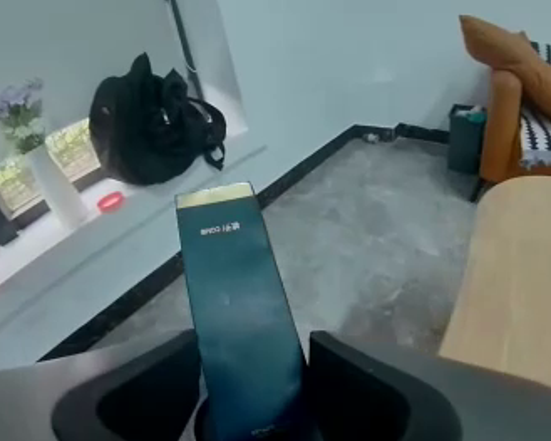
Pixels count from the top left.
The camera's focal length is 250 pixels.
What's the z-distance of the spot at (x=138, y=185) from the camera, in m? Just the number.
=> 0.694
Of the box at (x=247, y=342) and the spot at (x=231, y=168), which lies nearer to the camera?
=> box at (x=247, y=342)
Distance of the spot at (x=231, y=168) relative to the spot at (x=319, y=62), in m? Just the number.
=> 0.750
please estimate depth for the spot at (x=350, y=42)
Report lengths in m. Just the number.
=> 1.350
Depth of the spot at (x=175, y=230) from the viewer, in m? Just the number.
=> 0.847
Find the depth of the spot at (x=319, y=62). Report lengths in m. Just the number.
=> 1.158
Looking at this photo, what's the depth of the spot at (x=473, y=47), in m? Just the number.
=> 0.692
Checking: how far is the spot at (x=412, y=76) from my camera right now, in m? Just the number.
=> 1.289
